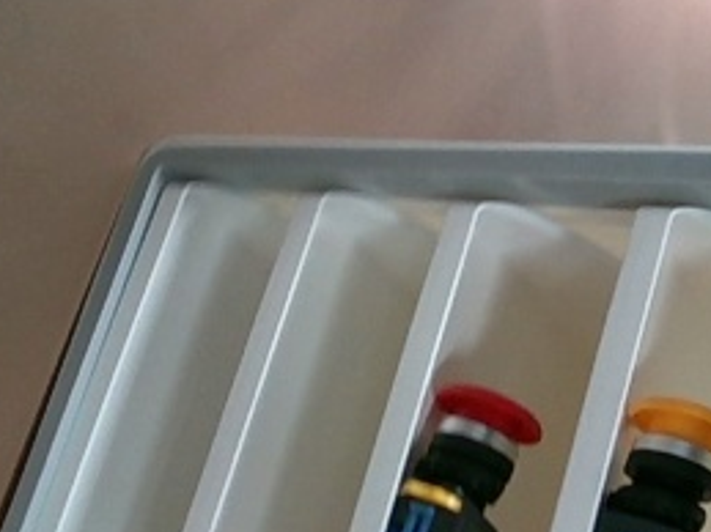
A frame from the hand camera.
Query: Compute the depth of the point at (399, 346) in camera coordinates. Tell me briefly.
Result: Roughly 15.3 in.
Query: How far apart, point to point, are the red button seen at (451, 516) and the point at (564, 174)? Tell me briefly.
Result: Roughly 4.6 in.
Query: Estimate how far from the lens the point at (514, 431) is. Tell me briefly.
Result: 13.5 in.
